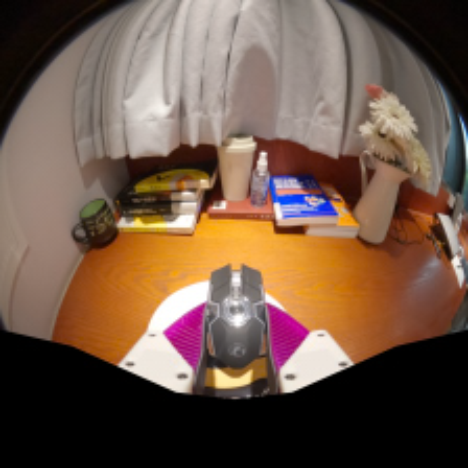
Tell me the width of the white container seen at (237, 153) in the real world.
2.9 inches.
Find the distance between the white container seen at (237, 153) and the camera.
14.8 inches.
